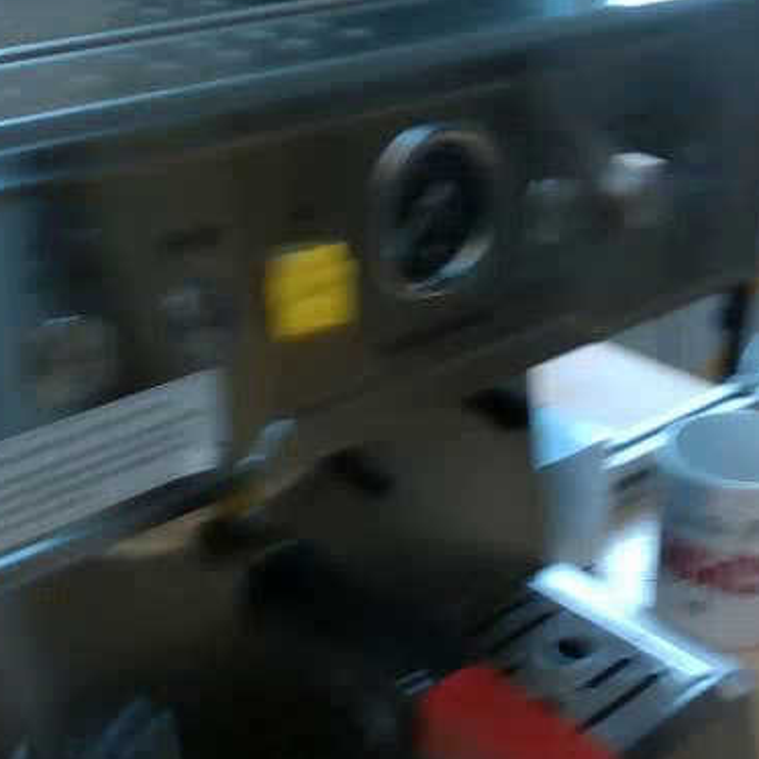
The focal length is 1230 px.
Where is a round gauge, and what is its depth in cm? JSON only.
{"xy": [435, 205], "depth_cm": 32.3}
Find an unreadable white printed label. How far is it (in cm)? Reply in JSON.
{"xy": [62, 474], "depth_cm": 27.6}
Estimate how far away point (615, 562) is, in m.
0.697
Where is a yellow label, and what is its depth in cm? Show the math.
Pixel: (309, 292)
Edge pixels: (308, 243), (314, 334)
Apparent span = √((314 - 308)² + (334 - 243)²) = 91 px
Physical span ≈ 2.3 cm
Depth = focal length × physical span / apparent span = 1230 × 2.3 / 91 = 31.1 cm
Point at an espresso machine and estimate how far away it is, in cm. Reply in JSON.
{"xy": [217, 249], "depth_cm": 28.2}
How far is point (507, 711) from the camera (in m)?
0.284
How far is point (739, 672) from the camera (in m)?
0.521
